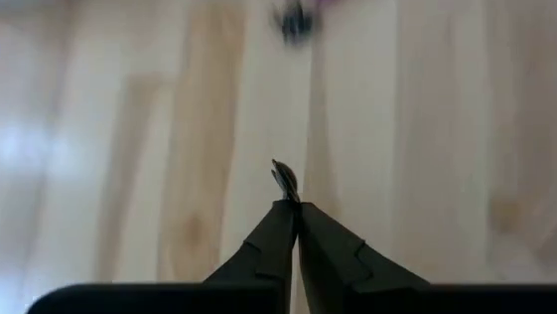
Estimate the true distance between the point at (290, 70) and the point at (373, 103). (in cm) Return JSON.
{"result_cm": 5.2}

Estimate the true distance between the point at (340, 257) and the point at (523, 140). (in cm) Return JSON.
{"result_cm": 14.3}

Estimate the true distance between the point at (539, 270) and the point at (39, 21). (in cm) Return JSON.
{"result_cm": 35.7}

the point at (373, 103) or the point at (340, 257) nearer to camera
Return JSON.
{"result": "point at (340, 257)"}

Tell me which of the point at (95, 200) and the point at (39, 21) is more distant from the lens. Return JSON.
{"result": "point at (39, 21)"}

